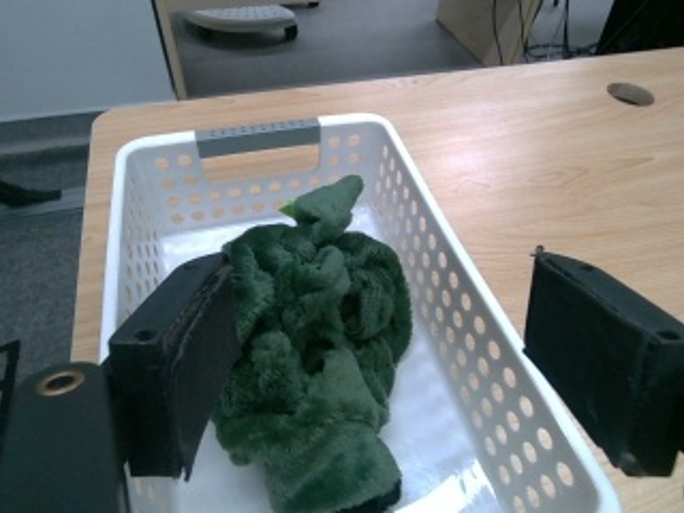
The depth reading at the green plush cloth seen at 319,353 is 0.222 m.
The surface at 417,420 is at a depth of 0.249 m.
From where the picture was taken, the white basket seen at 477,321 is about 0.223 m away.
